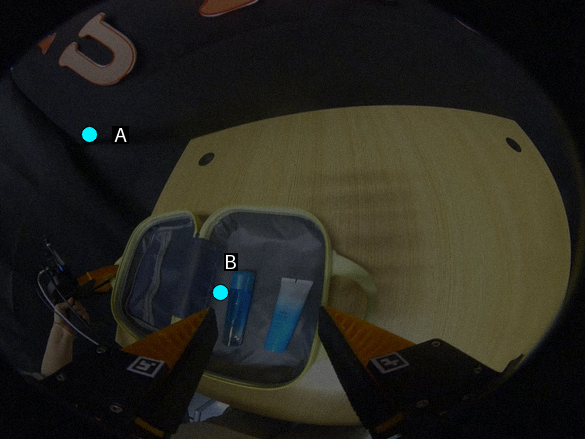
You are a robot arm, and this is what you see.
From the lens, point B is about 0.298 meters away.
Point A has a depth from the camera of 0.396 meters.
